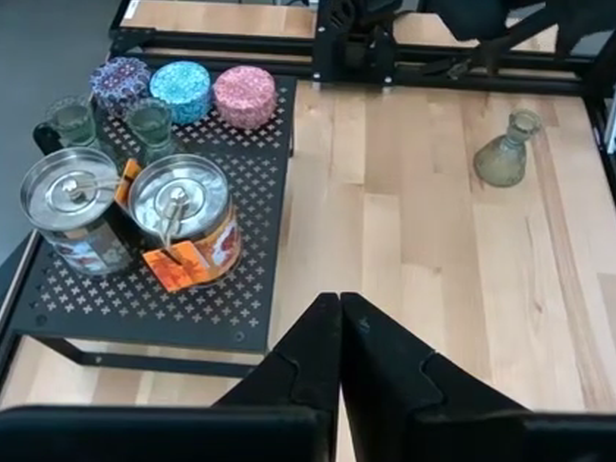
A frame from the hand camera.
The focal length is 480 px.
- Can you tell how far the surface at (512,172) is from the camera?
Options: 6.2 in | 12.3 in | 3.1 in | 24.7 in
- 24.7 in
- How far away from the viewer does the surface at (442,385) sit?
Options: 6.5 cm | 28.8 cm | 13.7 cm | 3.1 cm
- 6.5 cm
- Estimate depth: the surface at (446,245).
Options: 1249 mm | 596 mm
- 596 mm
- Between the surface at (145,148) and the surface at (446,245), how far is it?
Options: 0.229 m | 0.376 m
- 0.376 m
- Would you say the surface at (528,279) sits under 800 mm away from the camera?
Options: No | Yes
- Yes
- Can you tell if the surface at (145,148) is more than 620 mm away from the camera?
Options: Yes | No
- No
